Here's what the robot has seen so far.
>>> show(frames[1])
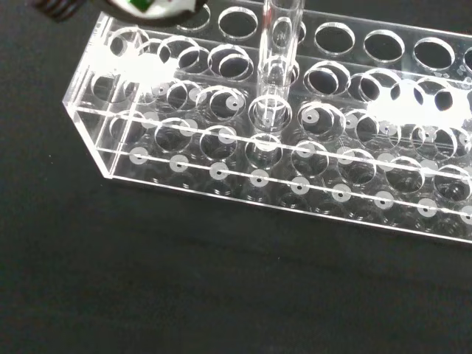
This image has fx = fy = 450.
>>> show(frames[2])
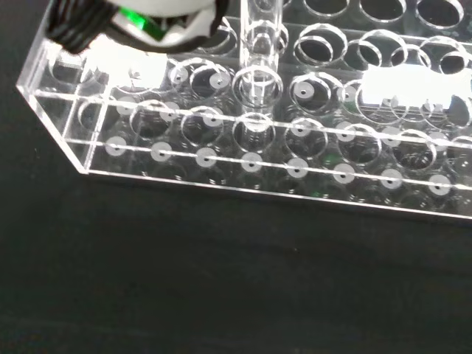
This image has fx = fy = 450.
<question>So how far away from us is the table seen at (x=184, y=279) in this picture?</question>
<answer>21.4 centimeters.</answer>
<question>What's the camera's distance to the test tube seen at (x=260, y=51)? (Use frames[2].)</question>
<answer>18.7 centimeters.</answer>
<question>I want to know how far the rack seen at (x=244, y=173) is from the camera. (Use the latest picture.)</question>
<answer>23.4 centimeters.</answer>
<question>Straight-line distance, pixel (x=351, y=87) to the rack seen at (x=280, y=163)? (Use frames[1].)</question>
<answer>5.1 centimeters.</answer>
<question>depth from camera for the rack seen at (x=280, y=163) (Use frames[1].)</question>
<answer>23.2 centimeters.</answer>
